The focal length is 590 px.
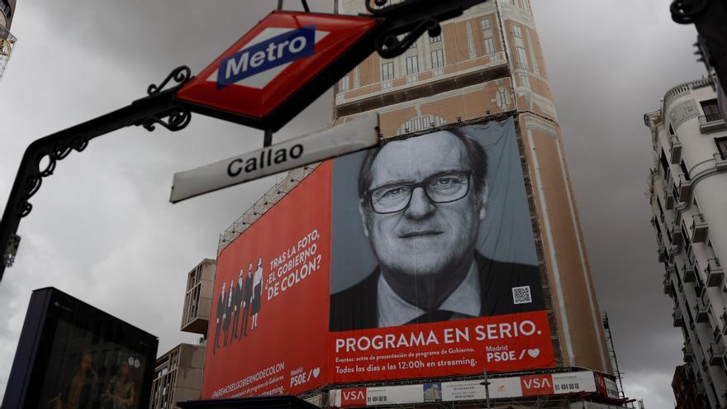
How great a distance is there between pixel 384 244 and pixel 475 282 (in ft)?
18.6

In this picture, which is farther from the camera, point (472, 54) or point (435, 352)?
point (472, 54)

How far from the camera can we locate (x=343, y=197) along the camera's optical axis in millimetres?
35688

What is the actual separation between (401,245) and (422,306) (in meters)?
3.72

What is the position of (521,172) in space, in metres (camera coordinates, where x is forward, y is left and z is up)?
(32.09, -8.59, 1.75)

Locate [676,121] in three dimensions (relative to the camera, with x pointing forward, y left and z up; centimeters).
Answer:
(3731, -1973, 521)

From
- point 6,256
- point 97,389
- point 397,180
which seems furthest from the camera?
point 397,180

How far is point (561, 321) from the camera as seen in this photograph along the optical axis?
1124 inches

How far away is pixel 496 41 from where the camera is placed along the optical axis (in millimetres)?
38188

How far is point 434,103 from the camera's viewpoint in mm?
38344

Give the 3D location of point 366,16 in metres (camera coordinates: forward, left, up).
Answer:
(4.82, -0.02, 1.53)

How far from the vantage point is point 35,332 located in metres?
8.56

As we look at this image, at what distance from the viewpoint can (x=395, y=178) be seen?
113ft

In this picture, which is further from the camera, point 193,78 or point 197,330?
point 197,330

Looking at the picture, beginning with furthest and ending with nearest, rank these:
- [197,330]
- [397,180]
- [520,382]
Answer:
1. [197,330]
2. [397,180]
3. [520,382]

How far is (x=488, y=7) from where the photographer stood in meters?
39.7

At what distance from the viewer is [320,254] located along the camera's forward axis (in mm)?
35125

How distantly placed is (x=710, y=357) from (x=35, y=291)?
3894 cm

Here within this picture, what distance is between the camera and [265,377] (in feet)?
117

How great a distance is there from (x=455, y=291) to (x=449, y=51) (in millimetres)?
17180

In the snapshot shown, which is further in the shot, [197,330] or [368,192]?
[197,330]

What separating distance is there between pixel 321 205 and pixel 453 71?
12140 millimetres

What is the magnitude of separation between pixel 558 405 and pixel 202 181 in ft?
85.4
